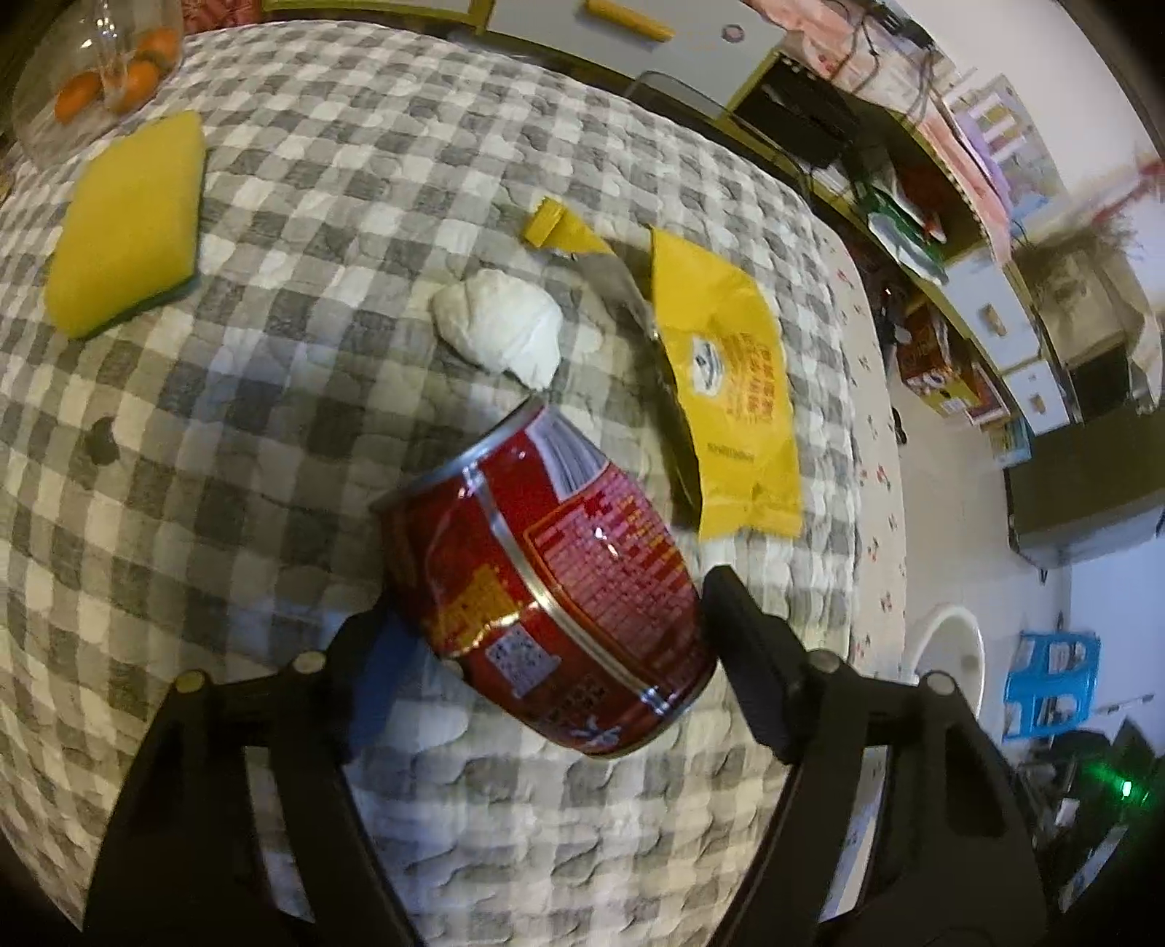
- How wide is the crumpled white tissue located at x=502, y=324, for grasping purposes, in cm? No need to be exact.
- Roughly 3 cm.
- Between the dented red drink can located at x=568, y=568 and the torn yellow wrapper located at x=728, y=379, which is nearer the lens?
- The dented red drink can is closest.
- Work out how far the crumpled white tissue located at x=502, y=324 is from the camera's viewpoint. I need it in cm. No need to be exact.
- Around 13 cm.
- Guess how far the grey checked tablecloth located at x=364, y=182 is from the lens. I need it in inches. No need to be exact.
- About 6 in.
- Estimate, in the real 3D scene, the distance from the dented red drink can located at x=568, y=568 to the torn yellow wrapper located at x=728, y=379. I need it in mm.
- They're about 102 mm apart.
